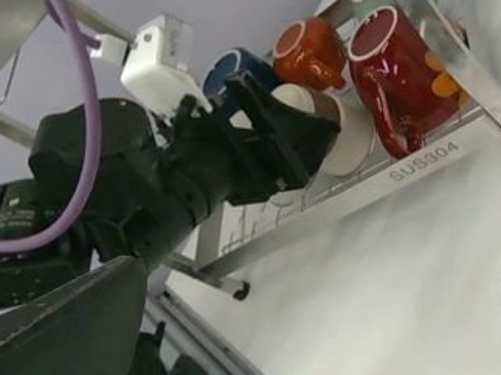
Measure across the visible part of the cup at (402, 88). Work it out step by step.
Physical span ≈ 11.1 cm
Edges: (364, 20), (427, 132)
Span in pixels = √((427 - 364)² + (132 - 20)²) = 129 px
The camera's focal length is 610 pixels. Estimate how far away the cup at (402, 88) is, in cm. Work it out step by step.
Depth = focal length × physical span / span in pixels = 610 × 11.1 / 129 = 52.5 cm
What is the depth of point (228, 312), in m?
0.71
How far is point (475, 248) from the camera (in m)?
0.50
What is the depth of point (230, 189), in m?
0.45
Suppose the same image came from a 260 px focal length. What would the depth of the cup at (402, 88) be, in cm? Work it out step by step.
Depth = focal length × physical span / span in pixels = 260 × 11.1 / 129 = 22.4 cm
